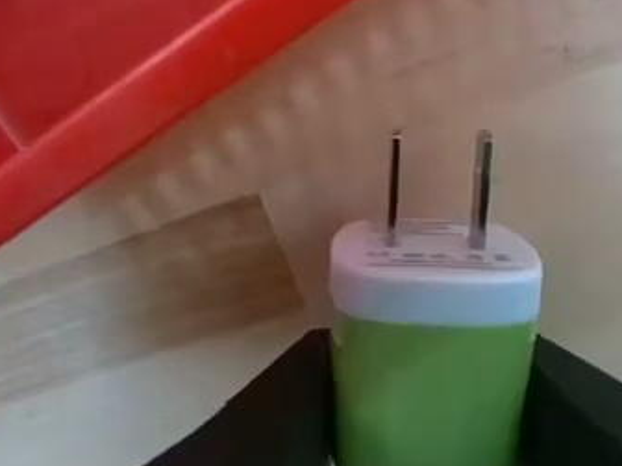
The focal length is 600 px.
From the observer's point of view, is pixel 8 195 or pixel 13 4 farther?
pixel 13 4

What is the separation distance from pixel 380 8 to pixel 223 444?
6.8cm

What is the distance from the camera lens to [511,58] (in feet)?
0.306

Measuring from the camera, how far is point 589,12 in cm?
9.1

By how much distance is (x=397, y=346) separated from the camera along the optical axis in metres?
0.080

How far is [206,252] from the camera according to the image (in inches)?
4.17

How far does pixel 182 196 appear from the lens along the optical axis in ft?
0.341

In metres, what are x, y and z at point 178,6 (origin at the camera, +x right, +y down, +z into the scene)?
(-0.020, -0.035, 0.097)

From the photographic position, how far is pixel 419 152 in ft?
0.322

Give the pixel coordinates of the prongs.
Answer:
(480, 191)

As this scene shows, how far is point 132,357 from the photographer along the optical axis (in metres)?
0.112

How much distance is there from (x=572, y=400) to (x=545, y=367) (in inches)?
0.44

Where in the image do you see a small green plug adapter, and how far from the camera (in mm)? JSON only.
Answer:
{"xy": [432, 368], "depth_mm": 80}

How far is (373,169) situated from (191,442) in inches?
2.08

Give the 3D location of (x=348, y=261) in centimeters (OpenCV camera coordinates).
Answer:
(0.5, 0.4, 8.1)

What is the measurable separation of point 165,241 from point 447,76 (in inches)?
2.15

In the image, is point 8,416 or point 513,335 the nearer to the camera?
point 513,335

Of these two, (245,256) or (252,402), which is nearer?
(252,402)

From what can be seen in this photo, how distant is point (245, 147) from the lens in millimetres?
101
